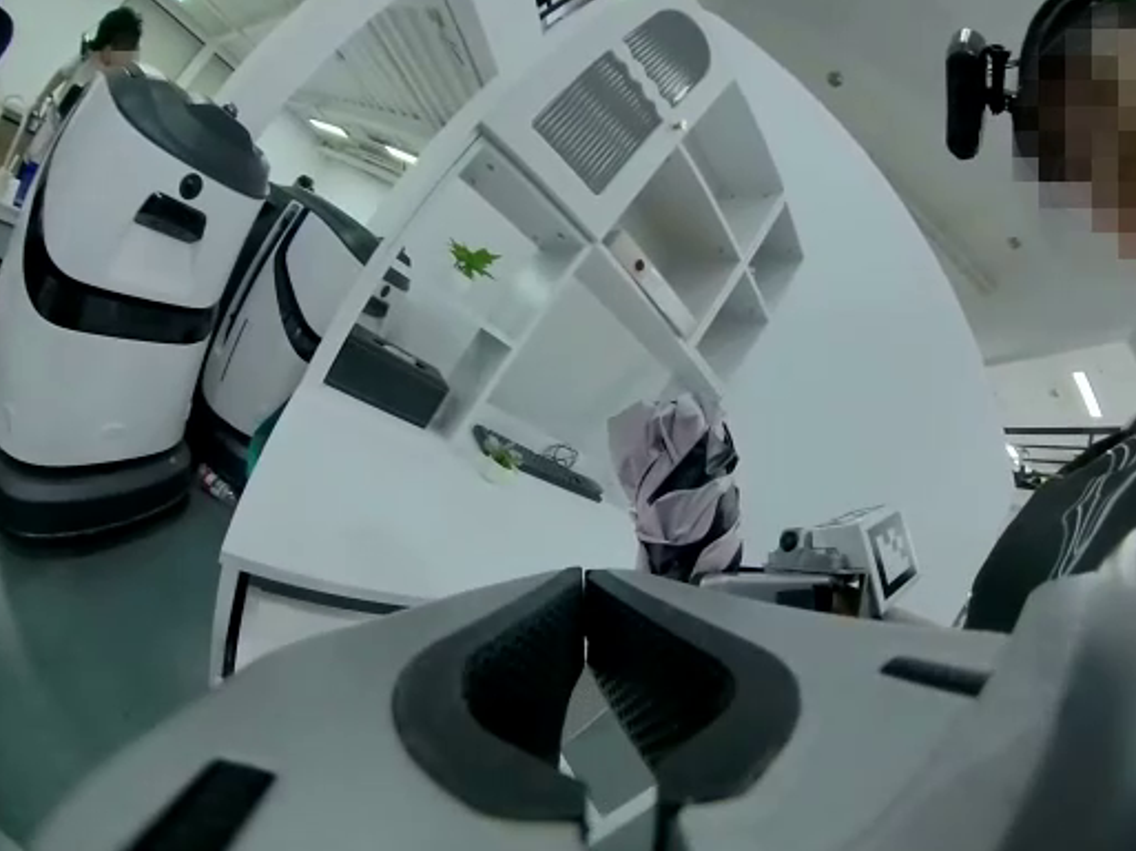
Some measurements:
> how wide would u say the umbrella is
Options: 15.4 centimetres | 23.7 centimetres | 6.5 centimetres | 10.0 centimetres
6.5 centimetres
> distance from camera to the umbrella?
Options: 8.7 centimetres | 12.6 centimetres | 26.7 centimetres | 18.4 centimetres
18.4 centimetres
